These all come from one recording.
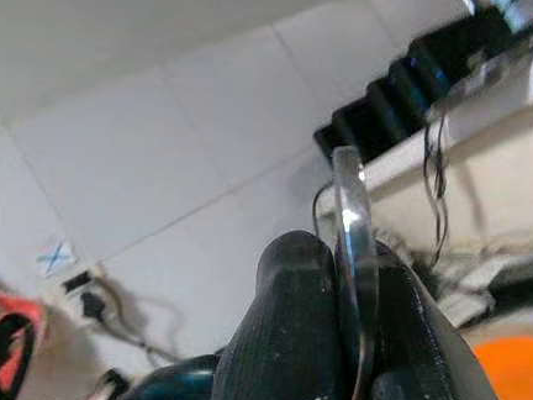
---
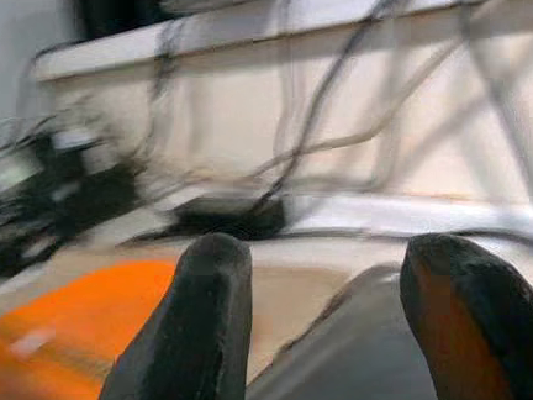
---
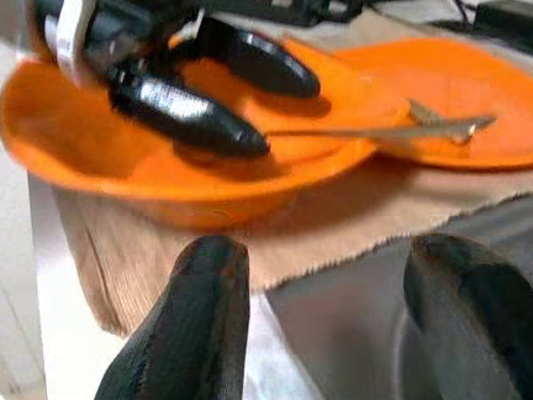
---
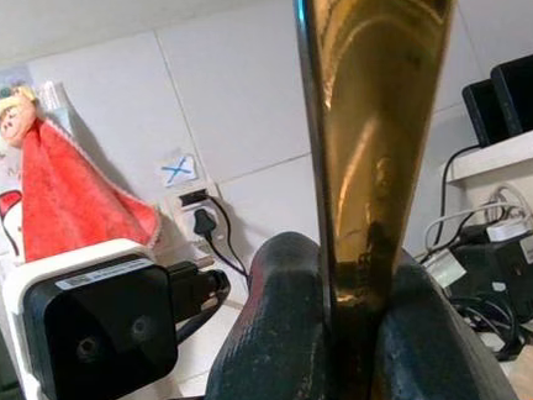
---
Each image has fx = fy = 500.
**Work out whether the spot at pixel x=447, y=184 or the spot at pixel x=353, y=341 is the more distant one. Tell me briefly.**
The spot at pixel x=447, y=184 is further away.

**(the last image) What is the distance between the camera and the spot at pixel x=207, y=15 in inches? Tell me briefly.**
Its depth is about 33.4 in.

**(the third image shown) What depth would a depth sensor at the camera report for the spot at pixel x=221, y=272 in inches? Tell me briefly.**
The depth is 3.2 in.

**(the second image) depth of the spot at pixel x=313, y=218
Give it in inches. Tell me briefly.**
The depth is 20.0 in.

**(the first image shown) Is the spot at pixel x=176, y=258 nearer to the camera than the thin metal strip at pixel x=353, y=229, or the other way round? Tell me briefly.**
The nearer one is the thin metal strip at pixel x=353, y=229.

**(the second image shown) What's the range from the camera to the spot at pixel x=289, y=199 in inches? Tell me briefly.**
Around 20.5 in.

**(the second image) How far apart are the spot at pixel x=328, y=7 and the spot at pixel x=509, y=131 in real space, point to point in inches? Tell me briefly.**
Approximately 7.1 in.

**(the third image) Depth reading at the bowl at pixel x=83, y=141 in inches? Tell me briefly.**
Close to 11.1 in.

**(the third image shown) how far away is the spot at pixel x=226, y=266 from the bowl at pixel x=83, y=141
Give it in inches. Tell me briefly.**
I get 8.8 in.

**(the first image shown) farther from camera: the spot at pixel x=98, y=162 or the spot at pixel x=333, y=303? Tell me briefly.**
The spot at pixel x=98, y=162 is the more distant one.

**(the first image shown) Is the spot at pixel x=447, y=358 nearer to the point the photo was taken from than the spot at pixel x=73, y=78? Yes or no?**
yes

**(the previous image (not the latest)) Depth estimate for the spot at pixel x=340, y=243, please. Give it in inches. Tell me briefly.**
9.2 in, roughly.

